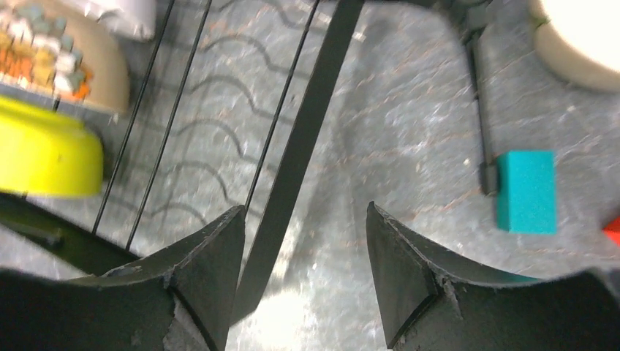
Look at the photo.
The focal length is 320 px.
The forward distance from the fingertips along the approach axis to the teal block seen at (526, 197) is 0.027 m.
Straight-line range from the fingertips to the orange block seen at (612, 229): 0.192 m.
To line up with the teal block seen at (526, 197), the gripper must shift right.
